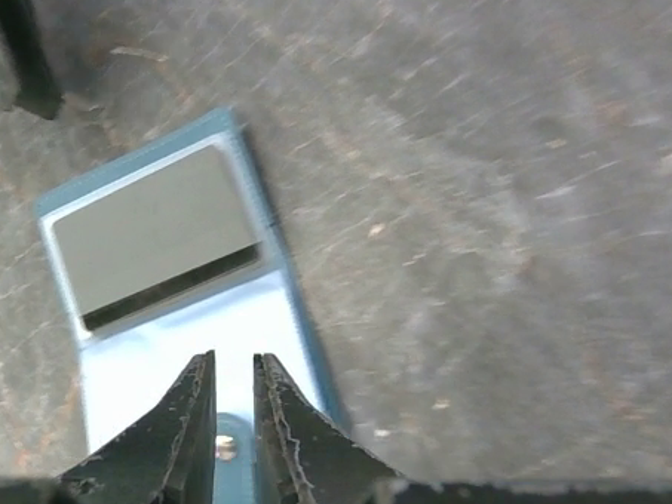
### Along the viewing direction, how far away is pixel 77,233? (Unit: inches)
10.8 inches

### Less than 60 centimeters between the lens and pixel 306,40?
Yes

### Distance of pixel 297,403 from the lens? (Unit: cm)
10.6 centimeters

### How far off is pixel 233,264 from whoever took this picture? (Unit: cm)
26.1 centimeters

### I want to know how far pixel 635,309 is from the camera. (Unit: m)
0.238 meters

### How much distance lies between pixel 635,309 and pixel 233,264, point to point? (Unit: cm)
14.8 centimeters

